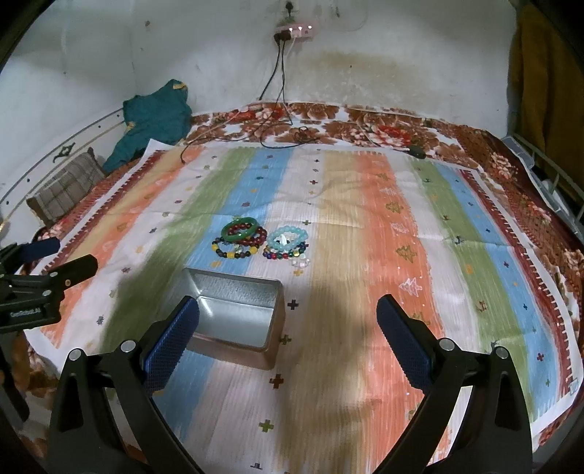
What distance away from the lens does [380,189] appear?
510mm

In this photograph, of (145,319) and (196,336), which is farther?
(145,319)

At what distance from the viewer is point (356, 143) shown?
72.9 cm

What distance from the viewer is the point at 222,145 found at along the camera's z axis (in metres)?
0.757

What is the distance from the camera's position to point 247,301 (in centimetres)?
29.8

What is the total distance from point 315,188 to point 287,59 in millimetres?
736

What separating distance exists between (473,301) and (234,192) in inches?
21.84

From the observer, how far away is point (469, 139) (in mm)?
693

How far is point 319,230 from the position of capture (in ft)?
1.351

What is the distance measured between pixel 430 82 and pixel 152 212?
3.932 feet

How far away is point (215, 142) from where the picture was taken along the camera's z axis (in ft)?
2.579

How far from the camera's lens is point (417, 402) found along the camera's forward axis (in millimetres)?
185

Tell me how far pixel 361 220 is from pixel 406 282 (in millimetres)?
156

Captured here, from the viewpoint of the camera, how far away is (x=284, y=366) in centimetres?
23.9

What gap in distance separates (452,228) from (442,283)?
0.563ft

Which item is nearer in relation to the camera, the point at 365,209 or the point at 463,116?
the point at 365,209

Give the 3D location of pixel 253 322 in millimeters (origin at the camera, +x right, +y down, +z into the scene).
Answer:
(-51, 113, 284)

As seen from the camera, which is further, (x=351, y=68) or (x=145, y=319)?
(x=351, y=68)

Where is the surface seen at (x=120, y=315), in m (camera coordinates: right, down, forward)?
(-0.284, 0.129, 0.276)

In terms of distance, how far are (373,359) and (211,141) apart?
2.900 ft

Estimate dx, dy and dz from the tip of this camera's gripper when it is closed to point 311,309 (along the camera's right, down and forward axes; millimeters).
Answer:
(26, 62, 172)

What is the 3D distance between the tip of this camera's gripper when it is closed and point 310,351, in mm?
164

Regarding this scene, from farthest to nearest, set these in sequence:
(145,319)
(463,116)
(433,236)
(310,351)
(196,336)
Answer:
(463,116) → (433,236) → (145,319) → (310,351) → (196,336)

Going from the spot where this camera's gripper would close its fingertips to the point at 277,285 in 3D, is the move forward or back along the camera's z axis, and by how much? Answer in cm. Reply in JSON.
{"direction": "forward", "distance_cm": 13.2}

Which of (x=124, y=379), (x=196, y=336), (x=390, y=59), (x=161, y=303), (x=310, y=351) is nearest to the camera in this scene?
(x=124, y=379)

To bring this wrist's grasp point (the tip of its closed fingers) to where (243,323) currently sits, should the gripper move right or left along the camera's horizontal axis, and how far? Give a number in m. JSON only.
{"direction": "left", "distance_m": 0.067}

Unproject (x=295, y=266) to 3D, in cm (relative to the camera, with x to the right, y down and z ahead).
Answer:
(0.5, 4.5, 35.7)
